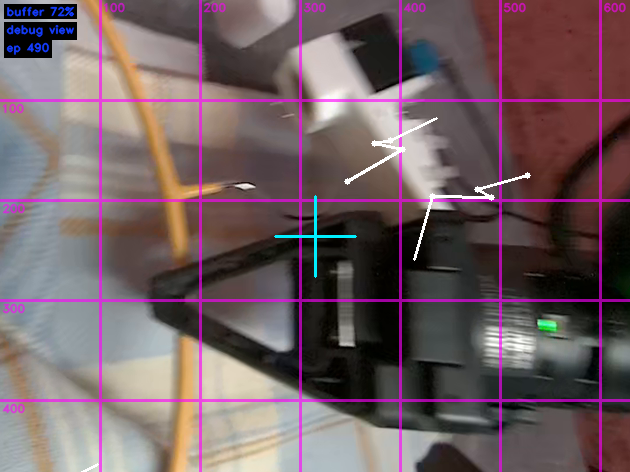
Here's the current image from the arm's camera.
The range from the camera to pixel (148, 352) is 27.0 centimetres.
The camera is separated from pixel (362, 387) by 21.9 centimetres.
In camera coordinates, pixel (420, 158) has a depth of 25.3 centimetres.
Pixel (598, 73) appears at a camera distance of 78.7 centimetres.
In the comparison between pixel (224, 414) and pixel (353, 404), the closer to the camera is pixel (353, 404).
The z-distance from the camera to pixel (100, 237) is 25.3 centimetres.
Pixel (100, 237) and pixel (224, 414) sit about 10.8 centimetres from each other.
